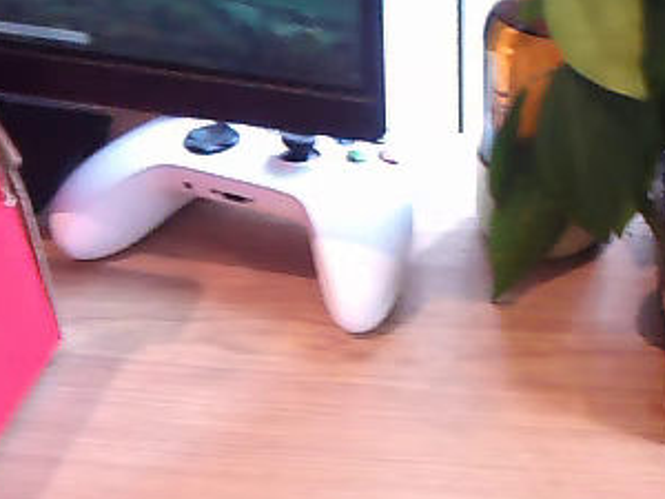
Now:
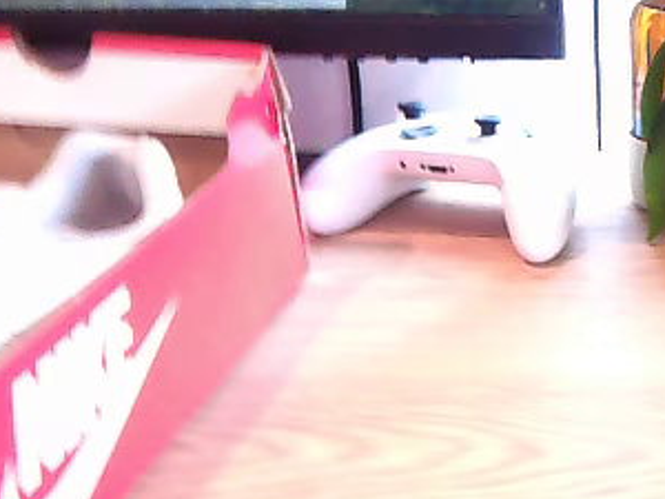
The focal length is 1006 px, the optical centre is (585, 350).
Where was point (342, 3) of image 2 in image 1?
[82, 39]
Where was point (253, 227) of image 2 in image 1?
out of view
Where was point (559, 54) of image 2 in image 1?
[379, 135]
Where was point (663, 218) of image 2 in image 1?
[512, 271]
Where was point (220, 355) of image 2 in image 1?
out of view
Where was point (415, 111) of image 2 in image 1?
hidden
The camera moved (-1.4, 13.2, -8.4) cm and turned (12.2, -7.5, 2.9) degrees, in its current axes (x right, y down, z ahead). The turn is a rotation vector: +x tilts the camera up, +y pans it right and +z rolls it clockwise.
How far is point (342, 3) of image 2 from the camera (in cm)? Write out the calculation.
In image 1: (82, 39)
Lens distortion: small
Corrected for the turn = (82, 39) rotated by (-12.2, 7.5, -2.9) degrees = (244, 293)
Shift in y = 293 − 3 = 290 px
Pixels from centre = 293 − 350 = -57 px
Depth = (focal length × move down − pixels from centre × move ahead) ÷ shift = (1006 × 13.2 − (-57) × (-8.4)) ÷ 290 = (13279.2 − 478.8) ÷ 290 = 12800.4 ÷ 290 = 44.1 cm
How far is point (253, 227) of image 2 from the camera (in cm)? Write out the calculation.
In image 1: out of view, so can't triangulate
Estimated depth ≈ 44.2 cm
